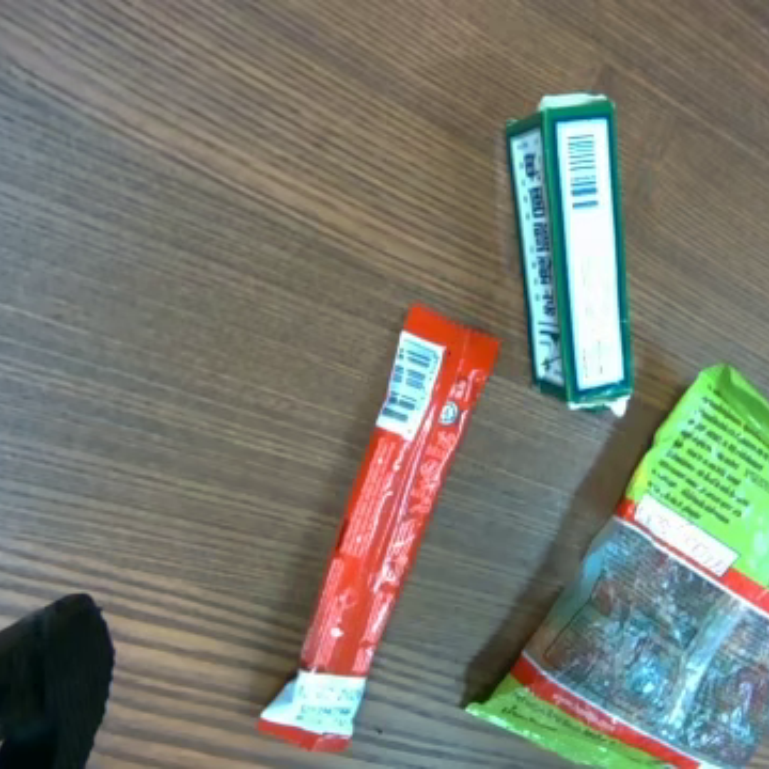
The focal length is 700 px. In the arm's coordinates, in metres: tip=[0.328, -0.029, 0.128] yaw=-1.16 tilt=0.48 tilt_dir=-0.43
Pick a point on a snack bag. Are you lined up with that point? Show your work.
Snack bag: pixel (447, 353)
Where the gripper would land: (297, 428)
Offset right in the picture ≈ 0.050 m
Offset up in the picture ≈ 0.024 m
Picture right, in the arm's axes = (cos(yaw), sin(yaw)) = (cos(-1.16), sin(-1.16)) = (0.399, -0.917)
Picture up, in the arm's axes = (-sin(yaw), cos(yaw)) = (0.917, 0.399)
Move = offset right × picture right + offset up × picture up = 0.050 × (0.399, -0.917) + 0.024 × (0.917, 0.399) = (0.042, -0.036) m
New position = tip + move = (0.328, -0.029) + (0.042, -0.036) = (0.370, -0.065) m
Distance to move = √(0.042² + (-0.036)²) = 0.055 m
Lined up (within 0.02 m)? 0.055 ≥ 0.02, so no
